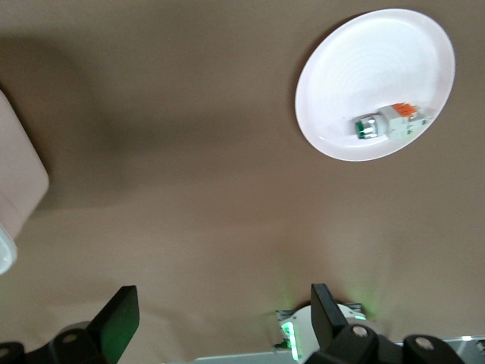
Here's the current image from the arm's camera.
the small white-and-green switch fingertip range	30.5 centimetres
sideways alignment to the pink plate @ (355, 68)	right: 14.6 centimetres
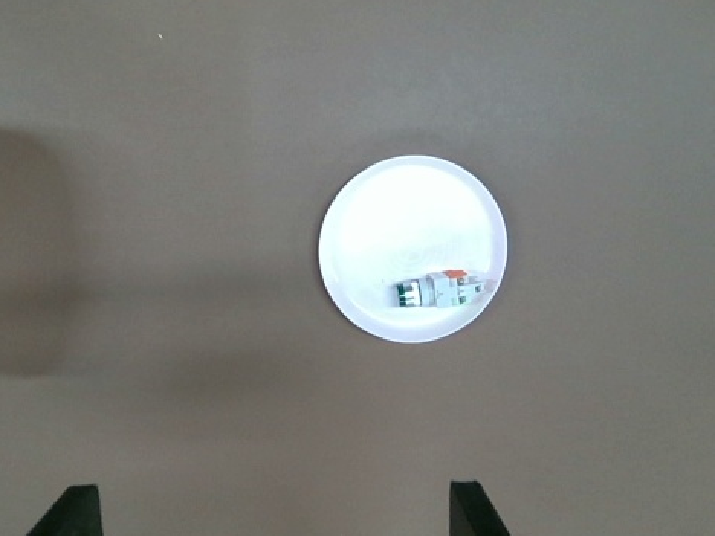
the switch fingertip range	42.8 centimetres
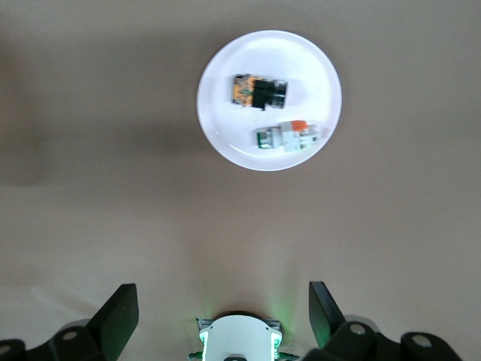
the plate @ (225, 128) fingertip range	28.2 centimetres
